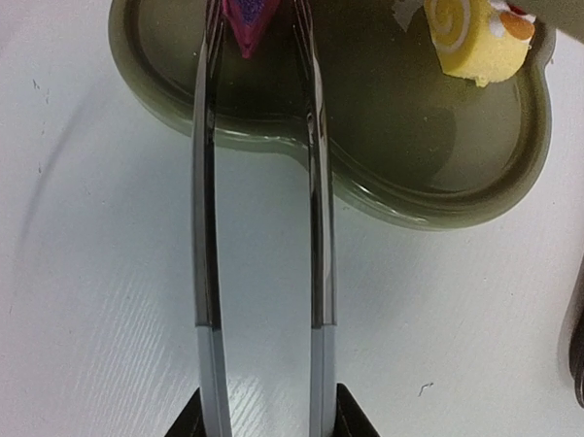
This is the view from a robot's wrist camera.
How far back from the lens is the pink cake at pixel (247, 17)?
114 millimetres

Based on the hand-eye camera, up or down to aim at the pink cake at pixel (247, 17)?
Up

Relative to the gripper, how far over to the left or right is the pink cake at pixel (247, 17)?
Left by 9 millimetres

